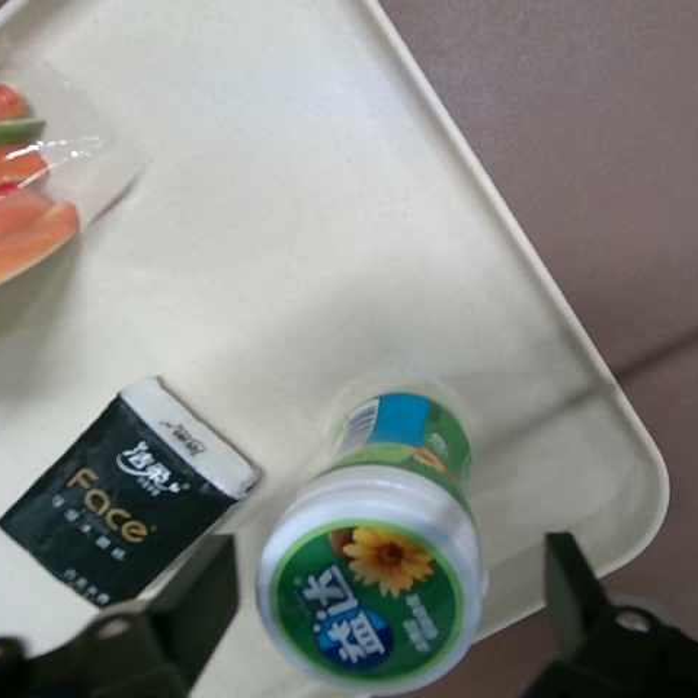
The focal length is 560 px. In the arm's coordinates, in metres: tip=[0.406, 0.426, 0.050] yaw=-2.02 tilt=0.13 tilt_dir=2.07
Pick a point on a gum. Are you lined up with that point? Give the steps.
Gum: at (374, 575)
Going straight down, the gripper lands at: (396, 542)
Offset right in the picture ≈ -0.002 m
Offset up in the picture ≈ 0.007 m, after correcting for the viewing angle (in raw pixels, the point is below the landing spot)
Picture right, in the arm's axes = (cos(yaw), sin(yaw)) = (cos(-2.02), sin(-2.02)) = (-0.434, -0.901)
Picture up, in the arm's axes = (-sin(yaw), cos(yaw)) = (0.901, -0.434)
Move = offset right × picture right + offset up × picture up = -0.002 × (-0.434, -0.901) + 0.007 × (0.901, -0.434) = (0.007, -0.001) m
New position = tip + move = (0.406, 0.426) + (0.007, -0.001) = (0.413, 0.425) m
Distance to move = √(0.007² + (-0.001)²) = 0.007 m
Lined up (within 0.02 m)? 0.007 < 0.02, so yes
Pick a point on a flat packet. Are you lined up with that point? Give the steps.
Flat packet: at (128, 487)
Going straight down, the gripper lands at: (396, 542)
Offset right in the picture ≈ -0.096 m
Offset up in the picture ≈ 0.000 m
Picture right, in the arm's axes = (cos(yaw), sin(yaw)) = (cos(-2.02), sin(-2.02)) = (-0.434, -0.901)
Picture up, in the arm's axes = (-sin(yaw), cos(yaw)) = (0.901, -0.434)
Move = offset right × picture right + offset up × picture up = -0.096 × (-0.434, -0.901) + 0.000 × (0.901, -0.434) = (0.042, 0.086) m
New position = tip + move = (0.406, 0.426) + (0.042, 0.086) = (0.448, 0.512) m
Distance to move = √(0.042² + 0.086²) = 0.096 m
Lined up (within 0.02 m)? 0.096 ≥ 0.02, so no
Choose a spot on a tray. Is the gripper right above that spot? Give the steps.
Tray: at (325, 218)
Going straight down, the gripper lands at: (396, 542)
Offset right in the picture ≈ -0.029 m
Offset up in the picture ≈ 0.088 m
Picture right, in the arm's axes = (cos(yaw), sin(yaw)) = (cos(-2.02), sin(-2.02)) = (-0.434, -0.901)
Picture up, in the arm's axes = (-sin(yaw), cos(yaw)) = (0.901, -0.434)
Move = offset right × picture right + offset up × picture up = -0.029 × (-0.434, -0.901) + 0.088 × (0.901, -0.434) = (0.092, -0.012) m
New position = tip + move = (0.406, 0.426) + (0.092, -0.012) = (0.498, 0.414) m
Distance to move = √(0.092² + (-0.012)²) = 0.093 m
Lined up (within 0.02 m)? 0.093 ≥ 0.02, so no
